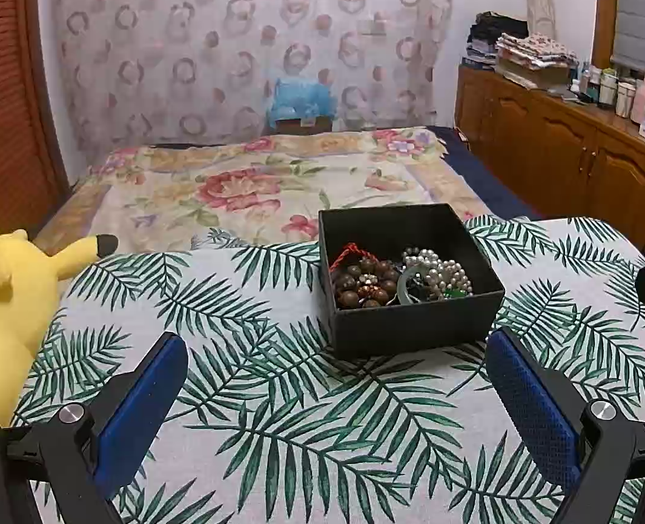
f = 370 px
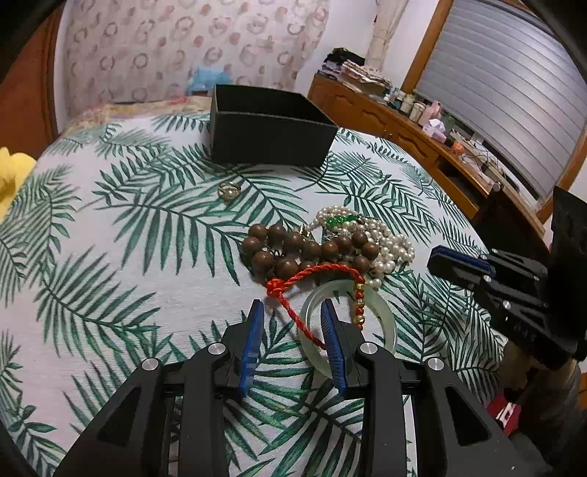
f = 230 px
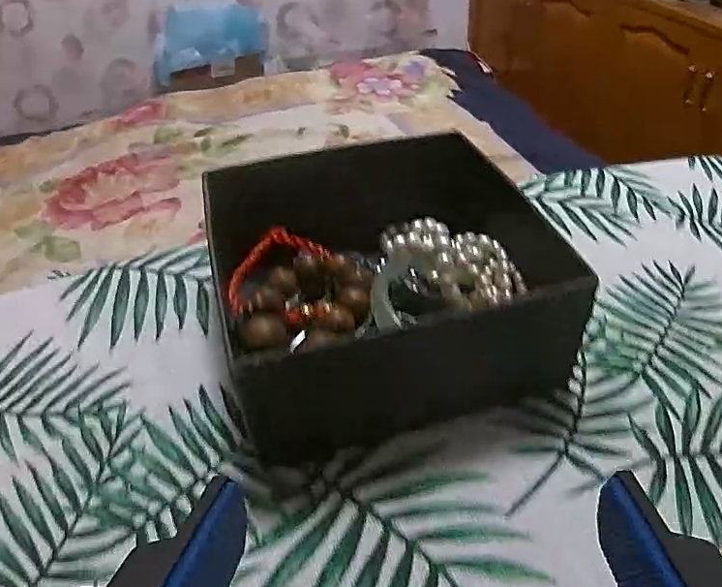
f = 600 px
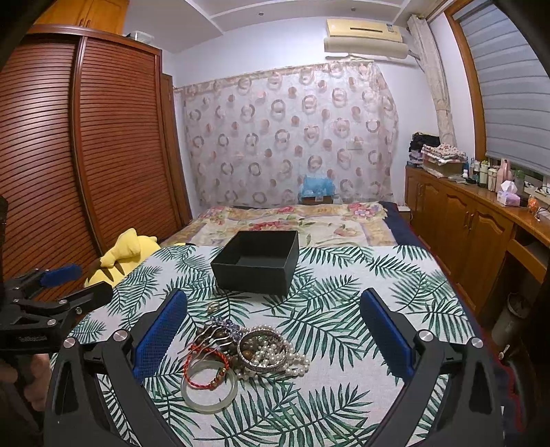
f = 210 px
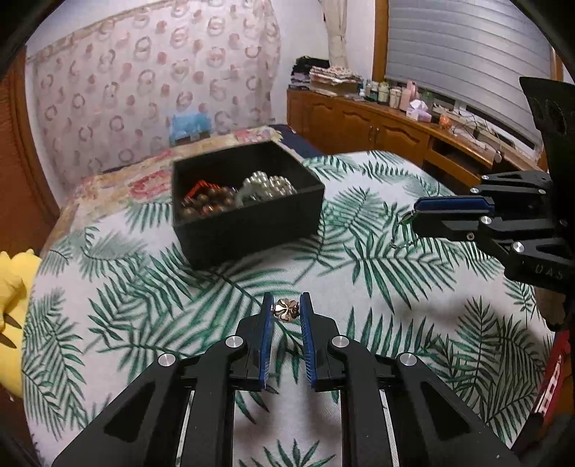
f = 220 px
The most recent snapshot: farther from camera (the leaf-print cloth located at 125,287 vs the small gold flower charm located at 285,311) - the leaf-print cloth
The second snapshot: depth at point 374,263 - 0.166 m
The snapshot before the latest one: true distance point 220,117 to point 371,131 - 1.600 m
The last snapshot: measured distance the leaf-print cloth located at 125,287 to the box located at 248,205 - 0.144 m
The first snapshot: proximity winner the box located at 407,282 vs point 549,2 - the box located at 407,282
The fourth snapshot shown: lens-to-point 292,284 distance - 0.357 m
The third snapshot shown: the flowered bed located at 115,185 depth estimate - 1.020 m
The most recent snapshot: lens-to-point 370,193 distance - 0.282 m
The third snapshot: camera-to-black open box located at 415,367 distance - 0.194 m
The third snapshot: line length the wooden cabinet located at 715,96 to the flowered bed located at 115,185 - 1.324 m
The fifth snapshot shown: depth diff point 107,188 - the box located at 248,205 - 0.706 m
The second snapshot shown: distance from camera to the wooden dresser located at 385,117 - 1.239 m
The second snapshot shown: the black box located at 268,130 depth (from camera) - 0.193 m
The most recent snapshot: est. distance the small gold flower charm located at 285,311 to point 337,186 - 0.214 m
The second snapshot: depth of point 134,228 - 0.137 m
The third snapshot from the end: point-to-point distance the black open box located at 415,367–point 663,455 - 0.104 m
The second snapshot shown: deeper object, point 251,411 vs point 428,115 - point 428,115
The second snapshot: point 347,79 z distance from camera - 1.440 m
